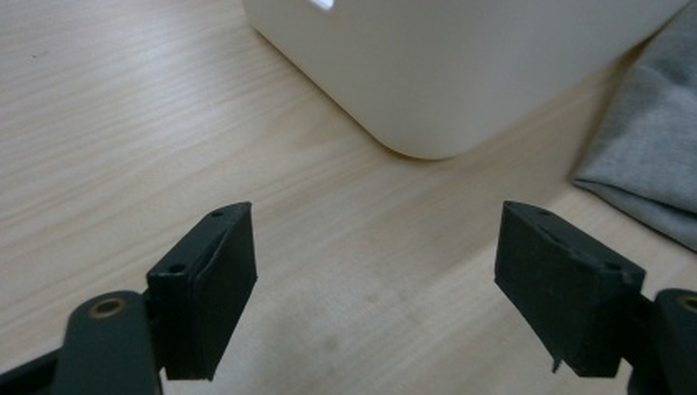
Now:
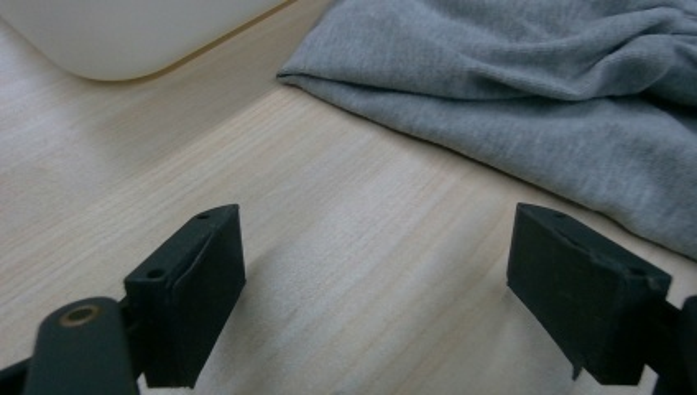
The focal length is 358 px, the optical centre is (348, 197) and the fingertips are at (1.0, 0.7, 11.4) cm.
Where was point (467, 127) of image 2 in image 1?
out of view
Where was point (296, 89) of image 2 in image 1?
[591, 195]
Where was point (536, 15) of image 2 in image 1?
out of view
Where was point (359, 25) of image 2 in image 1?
[683, 149]
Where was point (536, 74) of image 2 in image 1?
out of view
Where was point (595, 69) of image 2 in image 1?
out of view
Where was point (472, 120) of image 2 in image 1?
out of view
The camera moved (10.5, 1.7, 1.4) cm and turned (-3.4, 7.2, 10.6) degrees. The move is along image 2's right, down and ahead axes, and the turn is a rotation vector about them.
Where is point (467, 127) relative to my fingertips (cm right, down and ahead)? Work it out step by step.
In image 1: out of view, so can't triangulate
Depth ≈ 13.3 cm
Right of the camera = (x - centre x) × depth / focal length = (467 - 348) × 13.3 / 358 = 4.4 cm
Down from the camera = (y - centre y) × depth / focal length = (127 - 197) × 13.3 / 358 = -2.6 cm
From the fingertips = (right, down, depth) - fingertips = (4.4, -2.6, 13.3) - (1.0, 0.7, 11.4) = (3.4, -3.3, 1.9) cm
If I closed now, would that point be between the fingertips? no
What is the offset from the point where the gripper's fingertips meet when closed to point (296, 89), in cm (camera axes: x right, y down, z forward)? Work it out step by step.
In image 1: (591, 195)
Lens distortion: small
With the camera's turn undone = (591, 195) rotated by (3.4, -7.2, -10.6) degrees = (525, 137)
Parallax in x = 525 - 296 = 229 px
Pixels from centre = 525 - 348 = 177 px
Depth = (focal length × move right - pixels from centre × move ahead) / parallax = (358 × 10.5 - 177 × 1.4) / 229 = (3759 - 247.8) / 229 = 3511.2 / 229 = 15.3 cm
Right of the camera = (x - centre x) × depth / focal length = (296 - 348) × 15.3 / 358 = -2.2 cm
Down from the camera = (y - centre y) × depth / focal length = (89 - 197) × 15.3 / 358 = -4.6 cm
From the fingertips = (right, down, depth) - fingertips = (-2.2, -4.6, 15.3) - (1.0, 0.7, 11.4) = (-3.2, -5.3, 3.9) cm
If I closed now, would that point be between the fingertips? no
